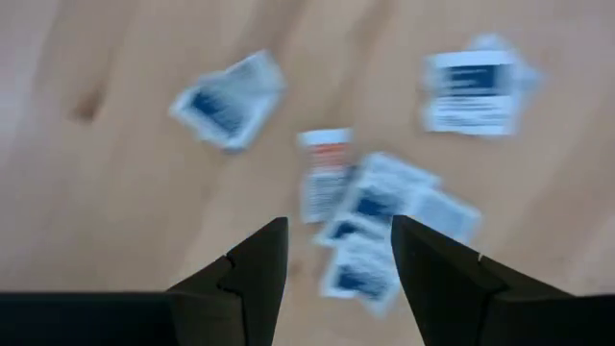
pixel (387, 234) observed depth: 20.0 cm.
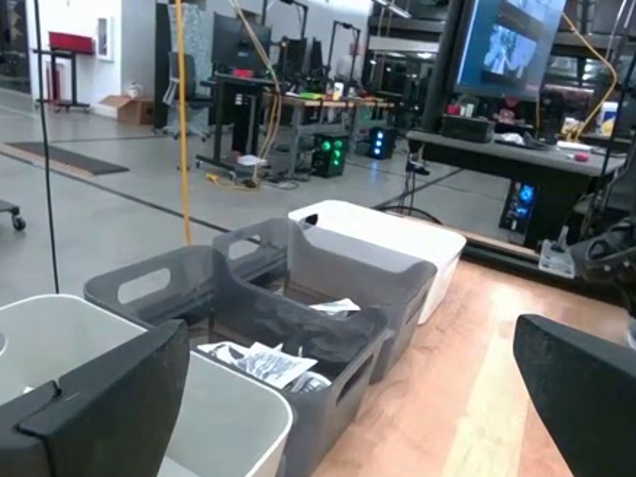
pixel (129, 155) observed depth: 370.6 cm.
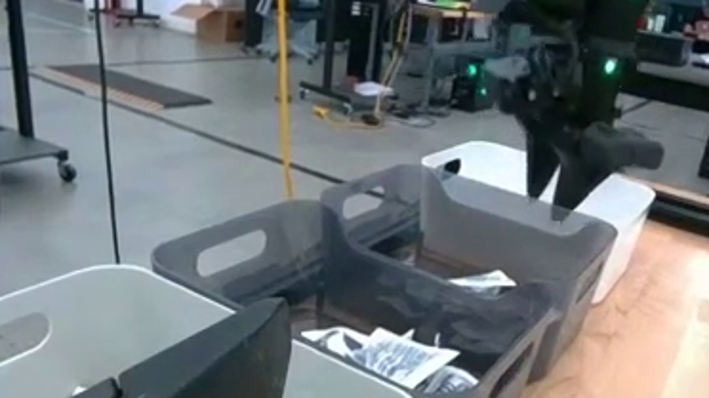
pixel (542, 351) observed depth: 37.2 cm.
